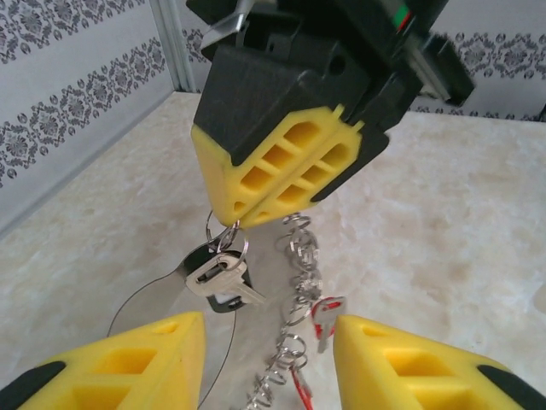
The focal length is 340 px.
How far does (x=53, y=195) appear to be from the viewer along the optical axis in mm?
509

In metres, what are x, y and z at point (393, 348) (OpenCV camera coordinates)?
(0.027, 0.030, 0.072)

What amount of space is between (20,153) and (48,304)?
10.14 inches

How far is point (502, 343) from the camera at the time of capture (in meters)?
0.288

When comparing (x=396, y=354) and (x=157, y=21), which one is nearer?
(x=396, y=354)

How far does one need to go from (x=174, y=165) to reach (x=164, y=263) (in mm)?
197

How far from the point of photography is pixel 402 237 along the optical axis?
38.4 centimetres

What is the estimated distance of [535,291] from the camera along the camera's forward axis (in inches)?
12.57

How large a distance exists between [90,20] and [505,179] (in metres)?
0.682

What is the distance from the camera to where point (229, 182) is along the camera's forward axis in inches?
4.58

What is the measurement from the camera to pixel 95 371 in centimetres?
6.4

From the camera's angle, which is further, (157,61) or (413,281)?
(157,61)

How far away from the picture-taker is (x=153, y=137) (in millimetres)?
600

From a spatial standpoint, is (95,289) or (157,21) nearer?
(95,289)

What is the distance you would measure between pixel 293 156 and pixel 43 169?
0.548 meters

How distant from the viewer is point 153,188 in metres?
0.494

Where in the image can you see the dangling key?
(223,278)

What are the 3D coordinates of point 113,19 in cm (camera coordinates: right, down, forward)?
(-27.7, -34.1, 60.0)
